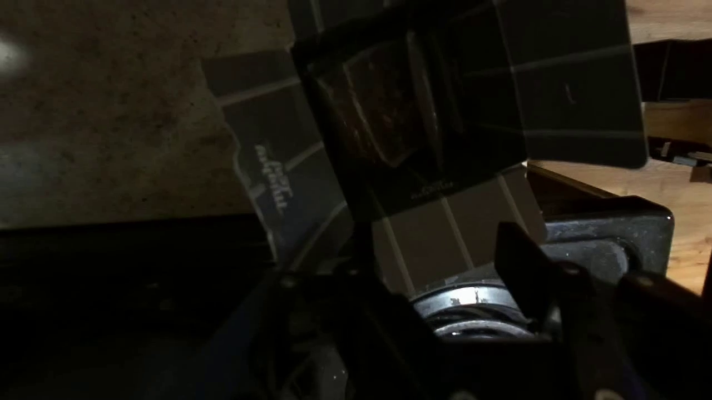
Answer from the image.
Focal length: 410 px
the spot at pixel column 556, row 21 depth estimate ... 14.7 centimeters
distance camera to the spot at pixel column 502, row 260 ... 16.1 centimeters
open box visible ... Yes
